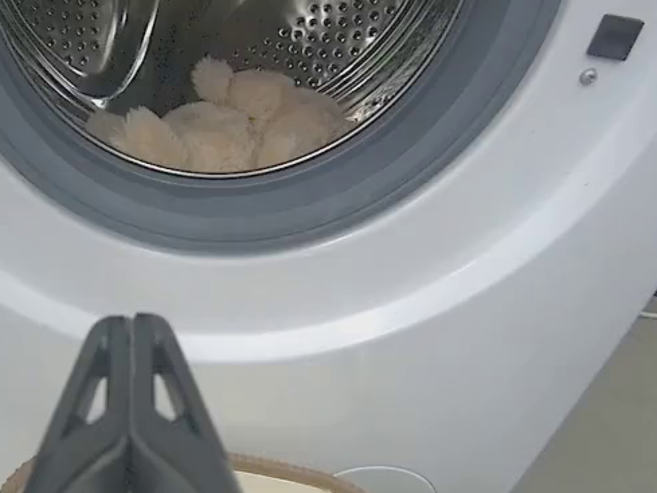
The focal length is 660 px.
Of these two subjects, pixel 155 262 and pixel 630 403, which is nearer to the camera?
pixel 155 262

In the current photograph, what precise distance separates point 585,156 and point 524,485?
47.3 cm

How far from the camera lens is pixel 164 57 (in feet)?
2.389

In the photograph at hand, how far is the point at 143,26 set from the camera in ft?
2.319

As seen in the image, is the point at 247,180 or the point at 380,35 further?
the point at 380,35

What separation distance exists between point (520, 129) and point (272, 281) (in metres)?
0.175

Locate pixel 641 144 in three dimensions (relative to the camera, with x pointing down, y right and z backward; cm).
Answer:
(-5.6, 16.9, -42.3)

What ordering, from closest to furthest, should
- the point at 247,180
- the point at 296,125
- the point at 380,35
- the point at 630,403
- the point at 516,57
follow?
the point at 516,57 → the point at 247,180 → the point at 296,125 → the point at 380,35 → the point at 630,403

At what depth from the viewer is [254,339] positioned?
47.0 centimetres

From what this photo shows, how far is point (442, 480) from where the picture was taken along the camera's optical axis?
1.860 ft

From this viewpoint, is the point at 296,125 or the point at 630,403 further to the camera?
the point at 630,403

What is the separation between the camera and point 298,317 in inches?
18.53

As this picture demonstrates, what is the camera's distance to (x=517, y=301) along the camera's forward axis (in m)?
0.469

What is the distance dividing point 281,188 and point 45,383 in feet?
0.735

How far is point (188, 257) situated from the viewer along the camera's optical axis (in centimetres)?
43.6

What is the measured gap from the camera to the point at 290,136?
59.4 centimetres

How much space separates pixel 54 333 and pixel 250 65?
429mm

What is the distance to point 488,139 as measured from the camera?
428 mm

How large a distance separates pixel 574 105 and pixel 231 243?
213 millimetres

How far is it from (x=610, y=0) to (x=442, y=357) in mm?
236

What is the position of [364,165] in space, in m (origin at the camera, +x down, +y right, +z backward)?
(-0.051, 0.020, -0.445)

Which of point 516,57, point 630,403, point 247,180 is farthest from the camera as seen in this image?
point 630,403

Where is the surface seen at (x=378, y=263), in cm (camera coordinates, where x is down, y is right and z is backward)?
(1.2, 3.0, -46.0)
